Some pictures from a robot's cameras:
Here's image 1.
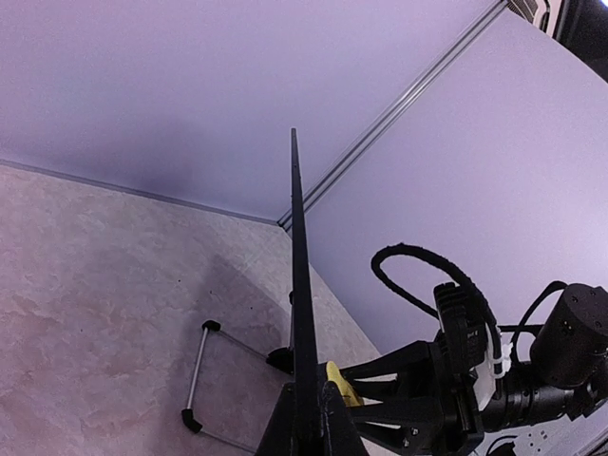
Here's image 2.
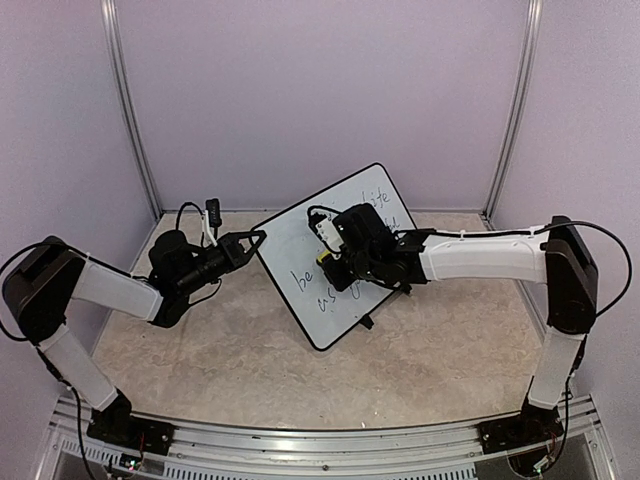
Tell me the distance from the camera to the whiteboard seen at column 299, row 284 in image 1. It's 0.11 meters away.
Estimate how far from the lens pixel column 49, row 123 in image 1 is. The camera is 0.33 meters from pixel column 49, row 123 in image 1.
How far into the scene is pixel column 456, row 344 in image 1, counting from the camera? Roughly 0.17 meters.
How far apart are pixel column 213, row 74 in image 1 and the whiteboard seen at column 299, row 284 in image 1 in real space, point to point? Somewhere around 0.45 meters.
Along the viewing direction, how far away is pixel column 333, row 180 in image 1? Its depth is about 0.92 meters.
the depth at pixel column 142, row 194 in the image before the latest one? It's 0.53 meters away.
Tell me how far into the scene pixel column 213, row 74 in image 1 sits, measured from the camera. 0.46 meters.
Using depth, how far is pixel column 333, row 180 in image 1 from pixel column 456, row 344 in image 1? roughly 0.78 meters
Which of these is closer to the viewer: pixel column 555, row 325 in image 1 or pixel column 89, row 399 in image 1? Pixel column 555, row 325 in image 1 is closest.
